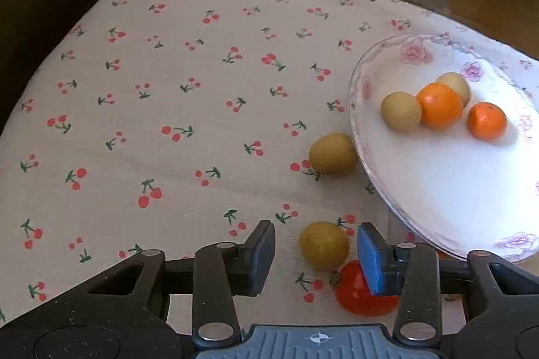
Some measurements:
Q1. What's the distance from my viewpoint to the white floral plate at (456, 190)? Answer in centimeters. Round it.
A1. 22cm.

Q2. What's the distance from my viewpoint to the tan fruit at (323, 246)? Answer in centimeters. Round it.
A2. 17cm.

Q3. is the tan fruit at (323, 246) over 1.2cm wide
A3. Yep.

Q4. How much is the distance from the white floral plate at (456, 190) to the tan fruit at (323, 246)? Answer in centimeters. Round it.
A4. 11cm.

